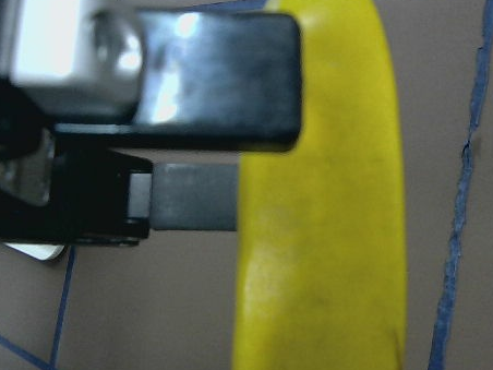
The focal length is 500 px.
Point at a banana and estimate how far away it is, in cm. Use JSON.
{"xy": [317, 356], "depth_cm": 11.0}
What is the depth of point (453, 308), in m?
0.323
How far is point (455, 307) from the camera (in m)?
0.322
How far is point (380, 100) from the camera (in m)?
0.120
